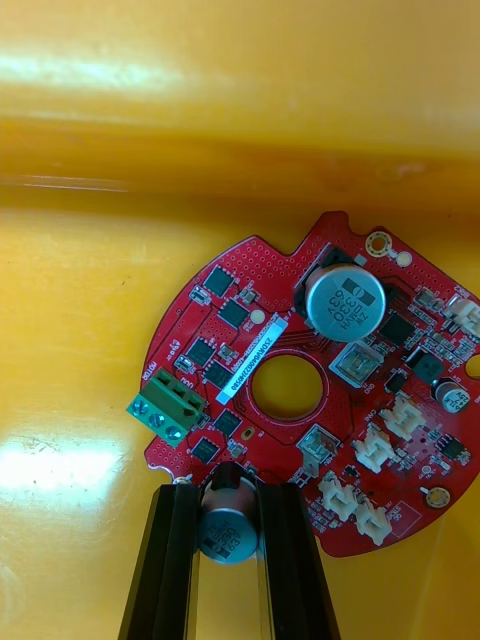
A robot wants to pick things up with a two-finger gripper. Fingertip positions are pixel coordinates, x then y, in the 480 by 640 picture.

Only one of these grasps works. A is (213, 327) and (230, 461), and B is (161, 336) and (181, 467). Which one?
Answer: B

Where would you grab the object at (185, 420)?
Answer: [[134, 443], [212, 354]]

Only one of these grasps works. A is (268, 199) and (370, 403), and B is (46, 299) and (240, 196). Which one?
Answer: A

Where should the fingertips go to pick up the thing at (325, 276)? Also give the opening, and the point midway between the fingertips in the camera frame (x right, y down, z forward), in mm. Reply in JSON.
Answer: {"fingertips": [[288, 360], [390, 232]], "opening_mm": 40, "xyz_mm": [26, -3, 97]}

